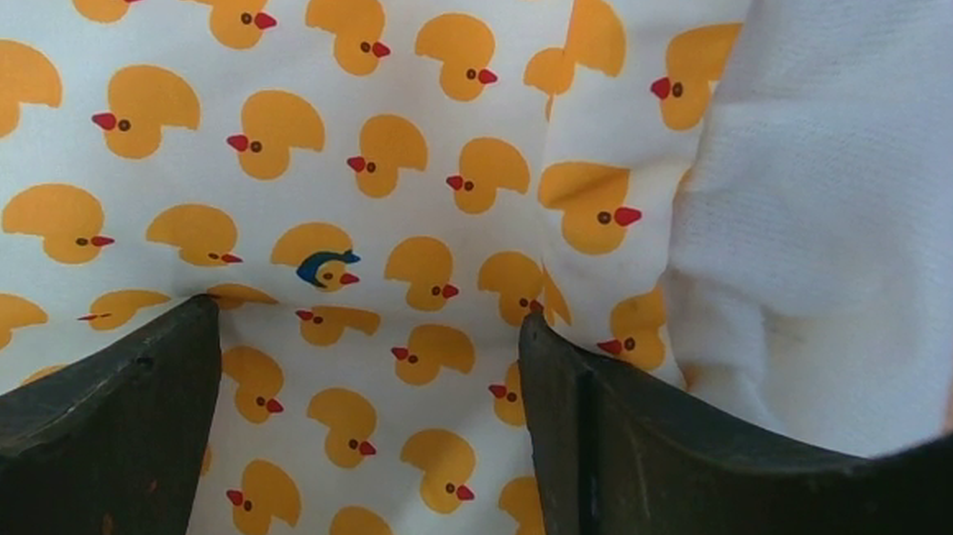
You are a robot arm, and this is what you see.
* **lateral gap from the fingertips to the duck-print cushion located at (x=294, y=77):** Left: 13 millimetres
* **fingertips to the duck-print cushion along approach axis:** 24 millimetres
